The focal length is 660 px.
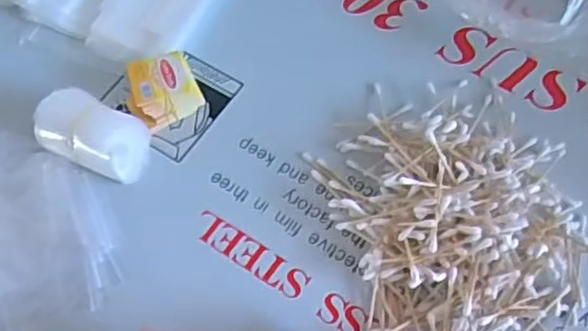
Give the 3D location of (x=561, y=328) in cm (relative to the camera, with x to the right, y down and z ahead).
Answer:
(18.1, 11.1, 45.5)

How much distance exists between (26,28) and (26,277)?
9.03 inches

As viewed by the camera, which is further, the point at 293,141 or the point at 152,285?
the point at 293,141

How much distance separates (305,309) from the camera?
0.464 meters

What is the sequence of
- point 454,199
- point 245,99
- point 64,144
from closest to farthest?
1. point 454,199
2. point 64,144
3. point 245,99

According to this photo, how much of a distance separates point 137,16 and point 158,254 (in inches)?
8.38

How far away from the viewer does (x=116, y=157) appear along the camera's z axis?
48.3cm

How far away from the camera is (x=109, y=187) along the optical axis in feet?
1.632

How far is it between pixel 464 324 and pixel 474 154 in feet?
0.412

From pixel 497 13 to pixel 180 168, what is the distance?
0.273m

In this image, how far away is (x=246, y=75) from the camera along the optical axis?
0.550m

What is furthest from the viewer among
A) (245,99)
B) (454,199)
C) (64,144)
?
(245,99)

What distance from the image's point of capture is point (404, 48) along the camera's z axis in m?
0.567

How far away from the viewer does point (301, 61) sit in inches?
22.03

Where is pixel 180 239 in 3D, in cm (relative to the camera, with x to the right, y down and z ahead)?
(-8.6, 5.5, 48.5)

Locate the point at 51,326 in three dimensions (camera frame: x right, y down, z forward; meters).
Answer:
(-0.172, 0.114, 0.451)

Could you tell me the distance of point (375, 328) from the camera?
17.78 inches

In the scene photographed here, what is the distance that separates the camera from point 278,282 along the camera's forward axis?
0.471 metres

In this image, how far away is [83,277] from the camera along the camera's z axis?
466 mm

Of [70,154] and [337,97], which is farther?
[337,97]

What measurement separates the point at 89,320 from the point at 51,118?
154mm

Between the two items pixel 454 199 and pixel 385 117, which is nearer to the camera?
pixel 454 199

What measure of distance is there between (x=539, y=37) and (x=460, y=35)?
8.1cm
